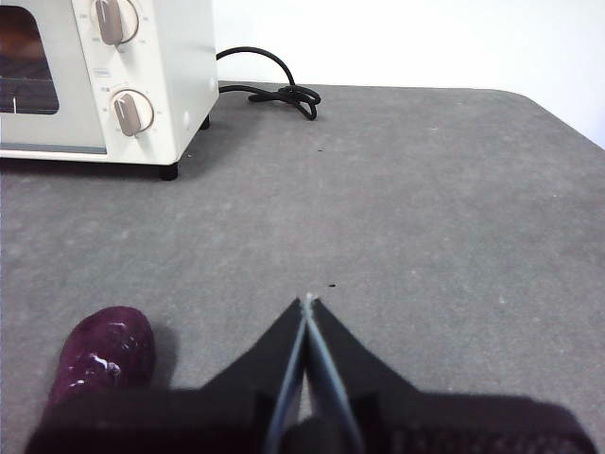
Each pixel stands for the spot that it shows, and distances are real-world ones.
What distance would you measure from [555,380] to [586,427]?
0.030 metres

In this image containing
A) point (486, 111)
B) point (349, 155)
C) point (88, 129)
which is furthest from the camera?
point (486, 111)

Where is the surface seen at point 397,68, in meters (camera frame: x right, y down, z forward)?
(0.150, -0.270, 0.735)

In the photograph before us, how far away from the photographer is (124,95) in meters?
0.366

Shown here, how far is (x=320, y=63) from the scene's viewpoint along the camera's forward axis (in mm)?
736

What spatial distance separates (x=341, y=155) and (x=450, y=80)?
1.156ft

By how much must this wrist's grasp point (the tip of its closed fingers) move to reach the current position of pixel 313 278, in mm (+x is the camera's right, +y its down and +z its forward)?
(3, 14, 189)

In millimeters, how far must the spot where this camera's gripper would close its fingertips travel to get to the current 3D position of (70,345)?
149

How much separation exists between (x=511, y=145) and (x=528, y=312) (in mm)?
321

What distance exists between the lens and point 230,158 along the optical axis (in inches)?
19.33

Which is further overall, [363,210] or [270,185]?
[270,185]

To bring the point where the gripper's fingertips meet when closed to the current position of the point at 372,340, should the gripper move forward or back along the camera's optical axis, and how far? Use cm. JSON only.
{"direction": "forward", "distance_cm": 14.2}

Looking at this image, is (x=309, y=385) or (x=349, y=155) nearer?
(x=309, y=385)

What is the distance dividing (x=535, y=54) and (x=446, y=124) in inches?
9.54

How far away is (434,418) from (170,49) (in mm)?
394

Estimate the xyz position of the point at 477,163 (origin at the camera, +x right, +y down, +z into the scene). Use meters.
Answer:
(0.199, -0.074, 0.507)

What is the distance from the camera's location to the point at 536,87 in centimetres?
73.6

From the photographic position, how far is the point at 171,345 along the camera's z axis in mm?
265

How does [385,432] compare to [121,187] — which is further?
[121,187]

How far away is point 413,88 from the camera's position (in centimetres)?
75.9

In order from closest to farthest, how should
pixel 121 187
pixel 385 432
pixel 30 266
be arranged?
pixel 385 432
pixel 30 266
pixel 121 187

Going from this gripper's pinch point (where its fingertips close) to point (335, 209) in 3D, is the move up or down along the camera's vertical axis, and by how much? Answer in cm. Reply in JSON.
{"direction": "up", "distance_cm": 4.1}

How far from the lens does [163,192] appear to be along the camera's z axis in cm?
41.9

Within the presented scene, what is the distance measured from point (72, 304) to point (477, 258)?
307 millimetres

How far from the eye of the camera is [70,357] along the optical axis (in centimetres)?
20.7

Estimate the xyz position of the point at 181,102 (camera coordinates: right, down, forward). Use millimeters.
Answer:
(-124, -118, 411)

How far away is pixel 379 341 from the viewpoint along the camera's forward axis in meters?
0.275
